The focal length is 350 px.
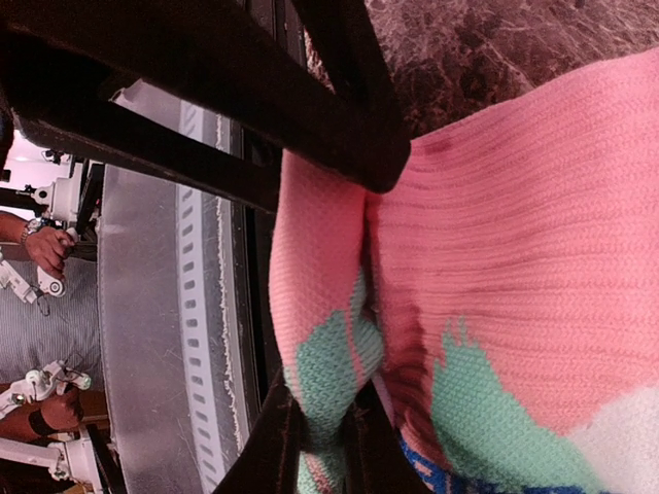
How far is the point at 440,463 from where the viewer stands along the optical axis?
2.48 inches

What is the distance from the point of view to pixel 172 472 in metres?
0.229

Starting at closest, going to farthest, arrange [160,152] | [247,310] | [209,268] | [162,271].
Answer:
1. [160,152]
2. [247,310]
3. [209,268]
4. [162,271]

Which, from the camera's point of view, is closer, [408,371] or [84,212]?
[408,371]

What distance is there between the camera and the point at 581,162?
48 mm

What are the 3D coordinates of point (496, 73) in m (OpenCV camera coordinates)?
(0.045, -0.044, 0.074)

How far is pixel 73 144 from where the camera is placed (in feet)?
0.221

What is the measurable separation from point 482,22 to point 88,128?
10.1 centimetres

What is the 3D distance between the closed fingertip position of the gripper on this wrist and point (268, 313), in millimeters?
64

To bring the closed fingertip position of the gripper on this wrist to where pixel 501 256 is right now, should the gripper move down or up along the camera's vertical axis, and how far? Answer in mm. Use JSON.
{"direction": "up", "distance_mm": 28}

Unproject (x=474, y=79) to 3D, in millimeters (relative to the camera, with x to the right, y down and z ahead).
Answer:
(41, -44, 79)

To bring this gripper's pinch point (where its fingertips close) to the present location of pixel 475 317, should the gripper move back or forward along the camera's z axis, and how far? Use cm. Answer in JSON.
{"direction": "back", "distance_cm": 1.7}

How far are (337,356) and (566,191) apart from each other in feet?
0.173

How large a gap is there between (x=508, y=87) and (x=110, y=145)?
0.304ft

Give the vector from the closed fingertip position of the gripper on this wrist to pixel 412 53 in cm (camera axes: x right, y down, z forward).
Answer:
(2.7, -8.9, 1.3)

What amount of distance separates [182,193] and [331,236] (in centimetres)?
16.6

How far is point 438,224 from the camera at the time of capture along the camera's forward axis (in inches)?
2.91

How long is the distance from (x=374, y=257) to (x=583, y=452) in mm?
60

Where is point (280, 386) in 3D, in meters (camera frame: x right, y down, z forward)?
(-0.008, 0.027, 0.065)

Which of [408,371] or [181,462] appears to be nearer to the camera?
[408,371]

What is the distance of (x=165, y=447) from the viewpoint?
0.775 ft

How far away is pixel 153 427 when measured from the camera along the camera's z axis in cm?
25.8

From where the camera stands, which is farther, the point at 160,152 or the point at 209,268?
the point at 209,268

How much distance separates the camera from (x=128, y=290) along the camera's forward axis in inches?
12.29

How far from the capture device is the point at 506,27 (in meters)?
0.071

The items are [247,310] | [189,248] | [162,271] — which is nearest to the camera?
[247,310]
